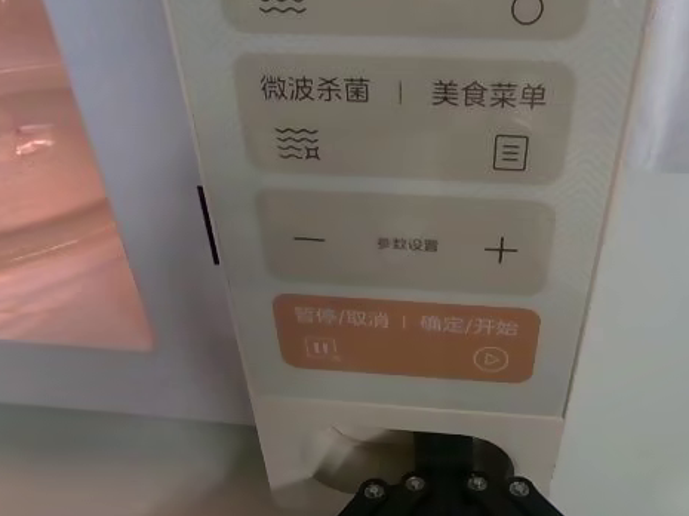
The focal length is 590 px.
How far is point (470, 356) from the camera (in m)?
0.13
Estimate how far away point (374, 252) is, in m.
0.12
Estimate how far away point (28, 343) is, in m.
0.19
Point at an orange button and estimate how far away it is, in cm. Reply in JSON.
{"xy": [477, 343], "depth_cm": 13.1}
